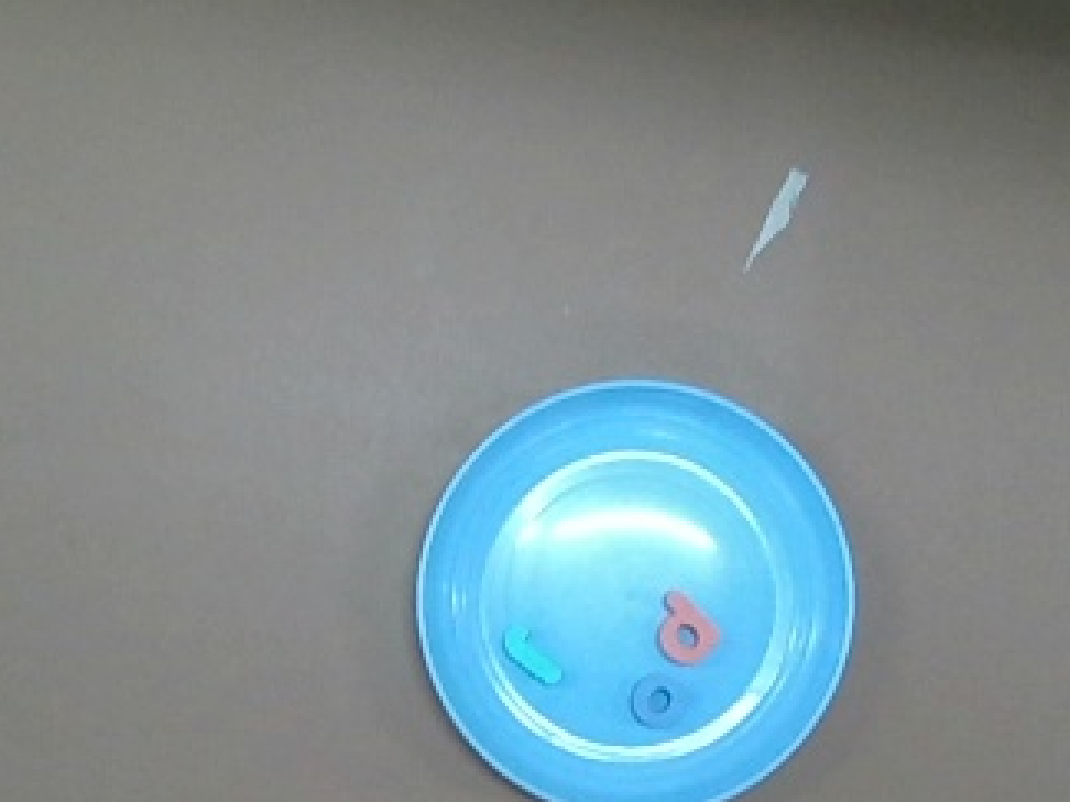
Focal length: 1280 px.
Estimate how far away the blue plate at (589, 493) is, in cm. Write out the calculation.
True size ≈ 19.8 cm
Edges: (417, 600), (853, 600)
Size in pixels = 853 - 417 = 436 px
Depth = focal length · true size / size in pixels = 1280 · 19.8 / 436 = 58.1 cm
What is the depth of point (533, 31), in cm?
59.7
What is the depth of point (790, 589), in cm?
59.6
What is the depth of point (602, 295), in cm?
59.9
